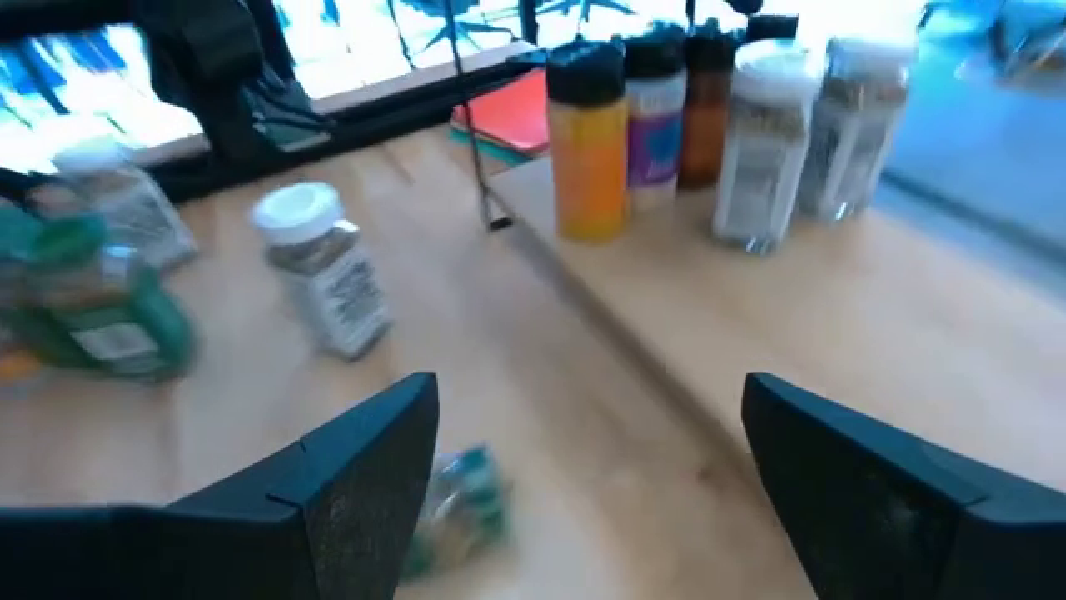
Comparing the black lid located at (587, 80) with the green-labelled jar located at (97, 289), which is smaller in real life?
the black lid

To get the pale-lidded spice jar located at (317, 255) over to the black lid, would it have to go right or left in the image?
right

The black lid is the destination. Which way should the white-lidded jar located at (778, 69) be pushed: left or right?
left

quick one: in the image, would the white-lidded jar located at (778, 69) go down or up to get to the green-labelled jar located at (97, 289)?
down

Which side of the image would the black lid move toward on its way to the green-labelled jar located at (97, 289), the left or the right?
left

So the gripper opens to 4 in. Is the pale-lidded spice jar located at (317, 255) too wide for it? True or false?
false

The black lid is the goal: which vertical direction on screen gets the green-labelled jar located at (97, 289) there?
up

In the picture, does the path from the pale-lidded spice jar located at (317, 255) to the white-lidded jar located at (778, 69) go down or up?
up

